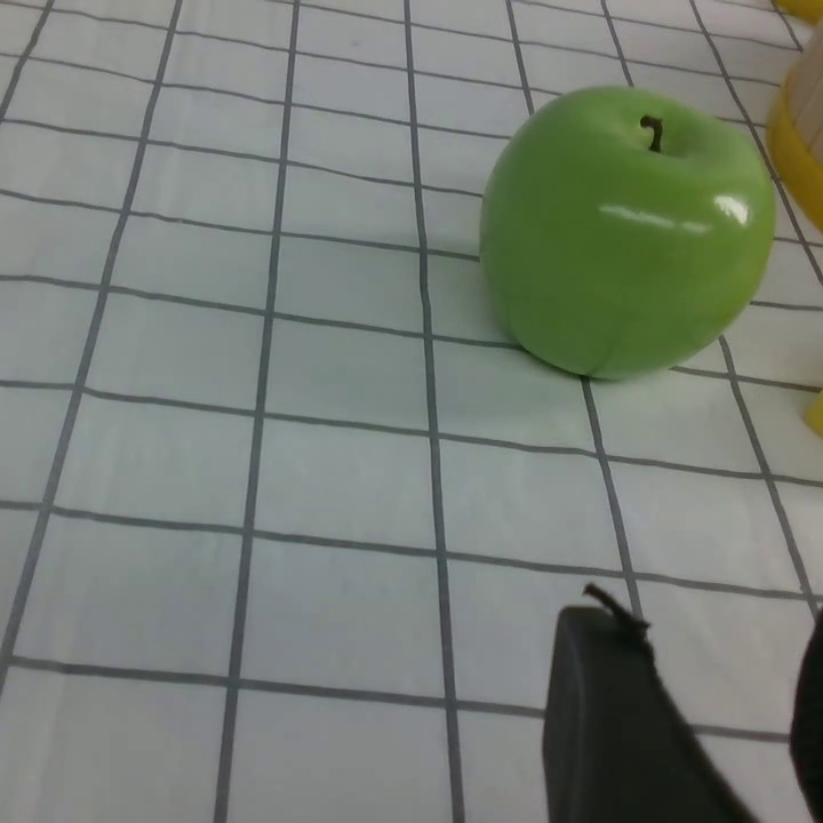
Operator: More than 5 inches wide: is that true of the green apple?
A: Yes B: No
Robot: B
